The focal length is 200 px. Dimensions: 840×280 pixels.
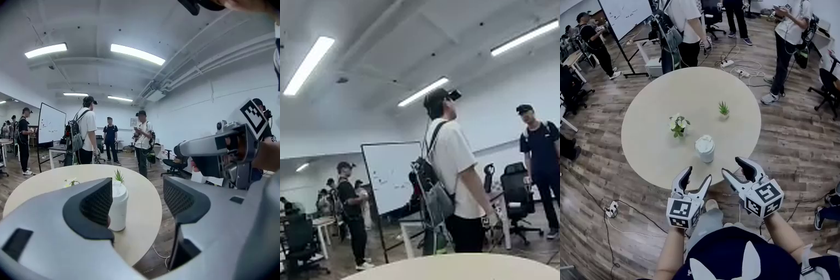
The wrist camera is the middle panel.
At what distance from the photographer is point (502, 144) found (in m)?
4.656

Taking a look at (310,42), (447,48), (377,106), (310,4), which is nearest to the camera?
(310,4)

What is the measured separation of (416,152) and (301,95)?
7.926ft

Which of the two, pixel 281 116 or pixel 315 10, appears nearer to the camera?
pixel 315 10

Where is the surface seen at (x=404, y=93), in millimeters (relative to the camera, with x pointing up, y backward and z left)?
(1089, -4954, 333)

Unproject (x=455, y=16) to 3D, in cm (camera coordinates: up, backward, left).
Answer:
(195.5, -335.7, -66.1)

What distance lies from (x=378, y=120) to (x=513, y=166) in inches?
120.29

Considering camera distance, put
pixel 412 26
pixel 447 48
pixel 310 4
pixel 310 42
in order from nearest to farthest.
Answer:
pixel 310 4, pixel 310 42, pixel 412 26, pixel 447 48

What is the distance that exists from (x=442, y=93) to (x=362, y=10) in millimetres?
2024

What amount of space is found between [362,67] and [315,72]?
2.761 ft

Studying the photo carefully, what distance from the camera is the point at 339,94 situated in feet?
13.104

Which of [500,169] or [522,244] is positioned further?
[500,169]

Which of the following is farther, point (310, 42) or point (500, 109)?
point (500, 109)

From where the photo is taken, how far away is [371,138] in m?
4.607

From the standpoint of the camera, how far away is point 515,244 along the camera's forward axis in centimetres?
257.7

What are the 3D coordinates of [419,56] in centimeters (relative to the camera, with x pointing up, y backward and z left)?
(157.8, -404.2, -4.1)

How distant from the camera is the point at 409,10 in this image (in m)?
2.729

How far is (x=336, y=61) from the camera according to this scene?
3.290 meters

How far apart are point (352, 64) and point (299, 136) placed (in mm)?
1574

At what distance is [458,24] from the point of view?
356.1 cm

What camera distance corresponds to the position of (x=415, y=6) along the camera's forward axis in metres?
2.684

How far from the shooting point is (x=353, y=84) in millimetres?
3937

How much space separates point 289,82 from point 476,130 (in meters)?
3.990
